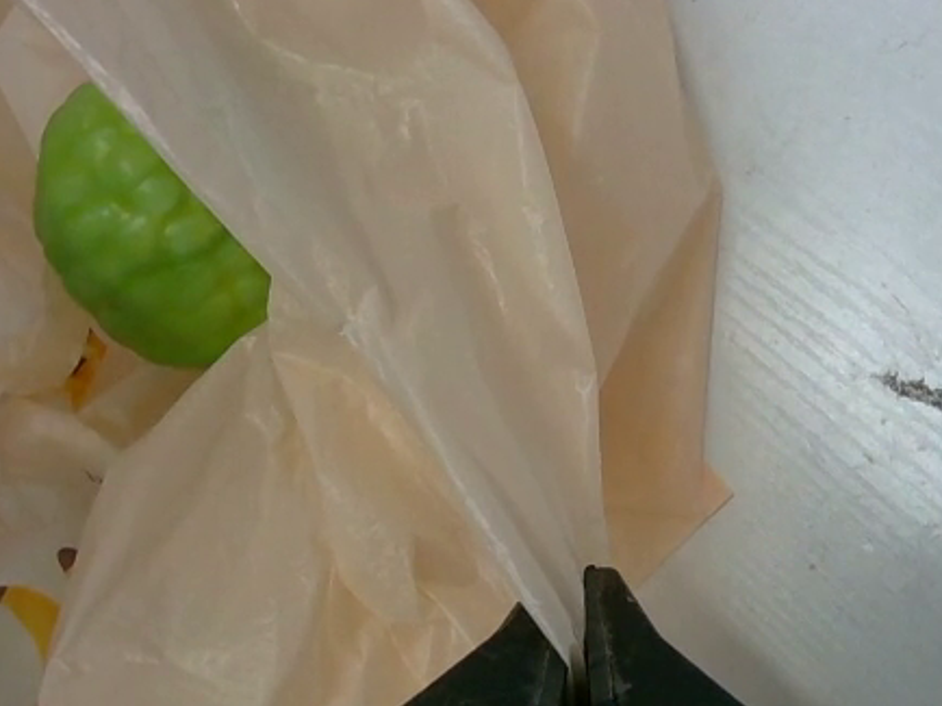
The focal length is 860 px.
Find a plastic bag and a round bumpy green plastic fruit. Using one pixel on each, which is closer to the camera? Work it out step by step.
Plastic bag: at (452, 150), depth: about 17.0 cm
Round bumpy green plastic fruit: at (148, 261), depth: about 19.5 cm
Comparison: 17.0 < 19.5
Closer: plastic bag
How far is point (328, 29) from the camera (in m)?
0.170
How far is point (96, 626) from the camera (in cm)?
19.8
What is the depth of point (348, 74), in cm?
17.2
